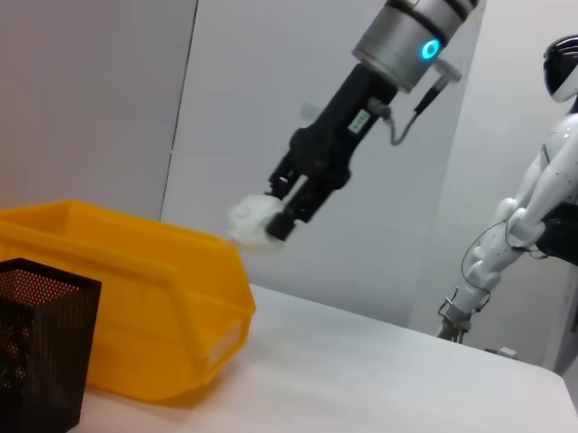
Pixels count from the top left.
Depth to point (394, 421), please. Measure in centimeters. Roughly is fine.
57cm.

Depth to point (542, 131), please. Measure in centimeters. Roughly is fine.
243cm.

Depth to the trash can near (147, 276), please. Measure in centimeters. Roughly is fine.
48cm.

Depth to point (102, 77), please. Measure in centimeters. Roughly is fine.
73cm.

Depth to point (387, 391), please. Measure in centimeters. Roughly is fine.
63cm.

